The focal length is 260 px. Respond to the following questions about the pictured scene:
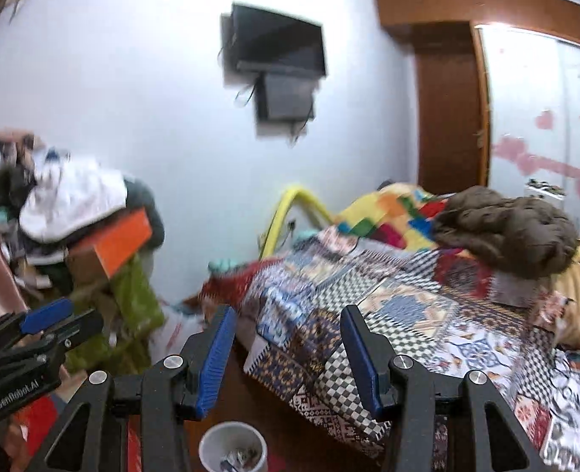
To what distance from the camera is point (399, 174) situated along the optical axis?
2746mm

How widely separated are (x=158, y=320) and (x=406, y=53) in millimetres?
3462

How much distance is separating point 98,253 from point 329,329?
0.593 meters

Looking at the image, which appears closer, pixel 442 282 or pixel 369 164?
pixel 442 282

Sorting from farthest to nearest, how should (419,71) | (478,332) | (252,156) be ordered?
(419,71) → (252,156) → (478,332)

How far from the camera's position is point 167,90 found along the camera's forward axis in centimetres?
101.5

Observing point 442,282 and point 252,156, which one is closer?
point 442,282

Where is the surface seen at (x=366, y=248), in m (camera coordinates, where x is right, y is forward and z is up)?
(0.301, 1.008, -0.048)

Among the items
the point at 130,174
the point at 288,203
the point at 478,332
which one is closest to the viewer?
the point at 478,332

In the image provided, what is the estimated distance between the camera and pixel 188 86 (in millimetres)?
1075

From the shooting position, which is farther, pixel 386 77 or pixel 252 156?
pixel 386 77

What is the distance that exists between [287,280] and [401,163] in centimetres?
258.4

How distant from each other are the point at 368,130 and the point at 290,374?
84.08 inches

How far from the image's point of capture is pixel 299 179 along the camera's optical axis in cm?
173.2

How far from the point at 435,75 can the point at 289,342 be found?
10.382 ft

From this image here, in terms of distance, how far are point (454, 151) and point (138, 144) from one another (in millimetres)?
2995

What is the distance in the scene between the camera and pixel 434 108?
2.445m

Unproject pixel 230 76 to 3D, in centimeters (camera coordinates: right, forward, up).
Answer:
(-31.4, 120.2, 86.6)

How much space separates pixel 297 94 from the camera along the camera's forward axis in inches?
56.30

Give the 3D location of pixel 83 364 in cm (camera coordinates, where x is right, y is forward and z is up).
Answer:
(-68.3, 58.4, -41.7)

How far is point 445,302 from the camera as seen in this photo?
59.7cm

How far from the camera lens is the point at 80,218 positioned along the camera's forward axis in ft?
1.889

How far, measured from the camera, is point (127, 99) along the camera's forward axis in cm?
89.8
